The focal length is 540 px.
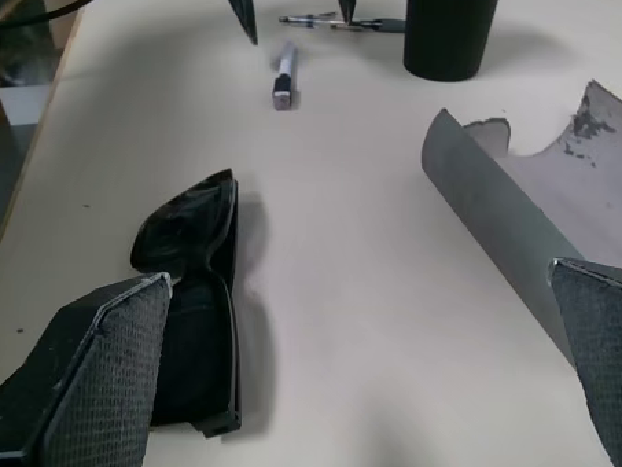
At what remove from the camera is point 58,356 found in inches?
2.60

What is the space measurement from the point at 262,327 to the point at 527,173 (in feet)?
0.616

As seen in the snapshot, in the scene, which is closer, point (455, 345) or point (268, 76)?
point (455, 345)

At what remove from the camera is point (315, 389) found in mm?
201

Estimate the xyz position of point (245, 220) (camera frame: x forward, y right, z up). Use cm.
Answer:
(28.2, -3.3, 0.7)

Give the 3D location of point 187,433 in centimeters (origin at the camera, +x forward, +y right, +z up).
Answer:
(18.7, -4.3, -7.0)

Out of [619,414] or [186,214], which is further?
[186,214]

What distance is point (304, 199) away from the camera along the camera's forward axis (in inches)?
11.59

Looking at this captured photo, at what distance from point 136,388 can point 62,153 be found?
0.290 meters

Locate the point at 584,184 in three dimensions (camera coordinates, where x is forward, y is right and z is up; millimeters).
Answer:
(304, 153, 27)

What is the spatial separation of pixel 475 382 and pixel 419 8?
28.8 cm

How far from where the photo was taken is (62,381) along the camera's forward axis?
62mm

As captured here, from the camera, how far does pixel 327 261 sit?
25.7 centimetres

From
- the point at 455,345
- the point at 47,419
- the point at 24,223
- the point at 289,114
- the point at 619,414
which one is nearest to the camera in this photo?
the point at 47,419

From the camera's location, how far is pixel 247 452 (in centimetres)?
18.1

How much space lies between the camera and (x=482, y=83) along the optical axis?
41.7 centimetres

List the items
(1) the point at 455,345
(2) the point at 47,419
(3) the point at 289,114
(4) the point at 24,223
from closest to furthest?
(2) the point at 47,419, (1) the point at 455,345, (4) the point at 24,223, (3) the point at 289,114

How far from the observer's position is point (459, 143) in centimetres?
28.2

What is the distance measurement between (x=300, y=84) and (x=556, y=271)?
0.333m

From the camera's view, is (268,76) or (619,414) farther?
(268,76)

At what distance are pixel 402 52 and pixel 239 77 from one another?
0.129 metres

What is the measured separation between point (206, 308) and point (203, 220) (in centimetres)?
5.4

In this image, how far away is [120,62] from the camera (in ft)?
1.441
